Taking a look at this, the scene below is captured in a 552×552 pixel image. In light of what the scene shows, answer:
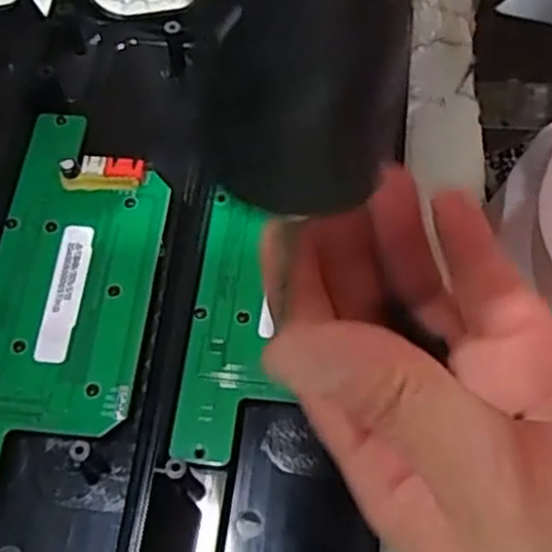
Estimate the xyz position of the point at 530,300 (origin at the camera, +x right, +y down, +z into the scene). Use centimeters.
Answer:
(6.4, 0.6, 18.6)

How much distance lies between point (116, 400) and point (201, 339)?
3.2 cm

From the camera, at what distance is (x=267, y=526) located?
0.217m

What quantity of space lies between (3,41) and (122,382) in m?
0.152

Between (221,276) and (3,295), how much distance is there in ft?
0.238

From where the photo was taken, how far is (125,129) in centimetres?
28.2

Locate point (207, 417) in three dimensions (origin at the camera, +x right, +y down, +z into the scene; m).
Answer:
(-0.021, 0.044, 0.225)

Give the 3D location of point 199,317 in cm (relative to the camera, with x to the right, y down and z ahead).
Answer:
(-2.5, 1.4, 23.9)

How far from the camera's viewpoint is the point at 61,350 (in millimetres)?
233

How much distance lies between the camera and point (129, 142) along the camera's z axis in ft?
0.916

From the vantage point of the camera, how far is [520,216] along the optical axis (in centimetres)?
29.5

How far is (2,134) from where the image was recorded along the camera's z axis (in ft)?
0.908

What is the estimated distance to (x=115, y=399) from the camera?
0.744 ft

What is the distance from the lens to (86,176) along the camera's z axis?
257mm

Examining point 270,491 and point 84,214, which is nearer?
point 270,491

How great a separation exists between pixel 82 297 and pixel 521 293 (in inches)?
5.41

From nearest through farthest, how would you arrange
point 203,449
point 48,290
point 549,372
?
point 549,372 → point 203,449 → point 48,290

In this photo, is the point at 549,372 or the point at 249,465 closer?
the point at 549,372

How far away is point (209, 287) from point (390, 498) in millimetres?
103

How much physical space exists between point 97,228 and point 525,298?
14.3 cm

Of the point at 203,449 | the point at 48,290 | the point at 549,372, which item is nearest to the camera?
the point at 549,372

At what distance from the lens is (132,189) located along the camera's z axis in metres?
0.259

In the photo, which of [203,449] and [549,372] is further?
[203,449]
